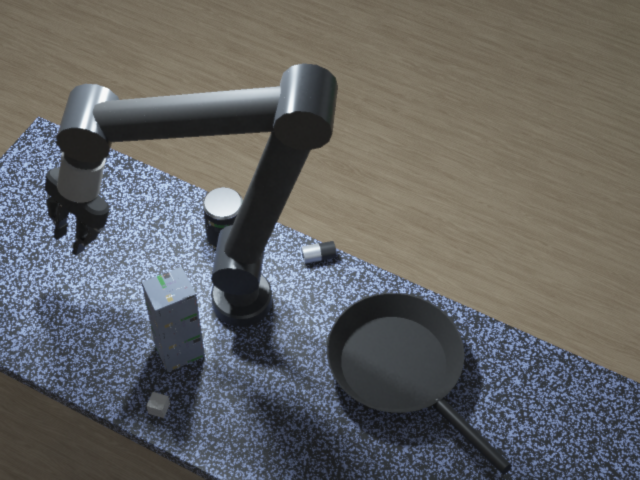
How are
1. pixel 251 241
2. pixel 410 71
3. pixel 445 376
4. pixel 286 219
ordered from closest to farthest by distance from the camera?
pixel 251 241 < pixel 445 376 < pixel 286 219 < pixel 410 71

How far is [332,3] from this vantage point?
3.401 meters

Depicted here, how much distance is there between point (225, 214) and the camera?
2.017 meters

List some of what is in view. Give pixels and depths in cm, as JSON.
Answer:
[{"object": "pan", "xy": [402, 360], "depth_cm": 196.8}, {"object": "can", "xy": [220, 211], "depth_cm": 202.1}]

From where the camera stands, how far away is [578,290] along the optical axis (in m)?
2.808

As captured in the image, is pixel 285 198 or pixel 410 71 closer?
pixel 285 198

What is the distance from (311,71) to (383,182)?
1439 millimetres

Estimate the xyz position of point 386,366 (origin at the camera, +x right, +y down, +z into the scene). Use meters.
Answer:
(0.117, 0.223, 1.961)

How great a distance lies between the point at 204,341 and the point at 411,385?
0.377m

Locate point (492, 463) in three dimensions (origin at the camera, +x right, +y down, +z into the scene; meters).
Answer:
(0.278, 0.361, 1.795)

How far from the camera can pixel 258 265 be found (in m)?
1.898

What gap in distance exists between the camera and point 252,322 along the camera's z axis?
2.000 meters

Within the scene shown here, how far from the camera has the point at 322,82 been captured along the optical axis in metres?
1.571

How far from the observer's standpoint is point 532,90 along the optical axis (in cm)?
320.4

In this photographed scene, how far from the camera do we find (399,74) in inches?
127.27

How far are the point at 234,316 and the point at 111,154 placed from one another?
0.481 m

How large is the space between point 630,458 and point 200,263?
2.763ft

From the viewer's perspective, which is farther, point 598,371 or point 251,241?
point 598,371
